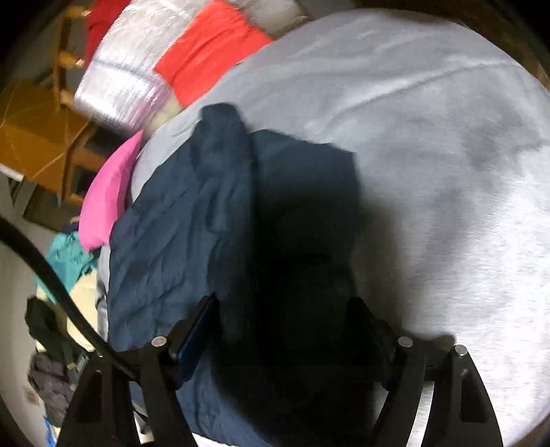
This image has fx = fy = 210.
In the depth comparison of point (401,344) and point (354,138), the closer one is point (401,344).
In the depth comparison of point (356,192) and point (278,139), the closer one is point (356,192).
In the depth comparison of point (246,315) and point (120,201), the closer one is point (246,315).
distance from point (401,344) to point (278,139) is roughly 153 mm
From where the picture was taken, point (433,304) is about 79 mm away.
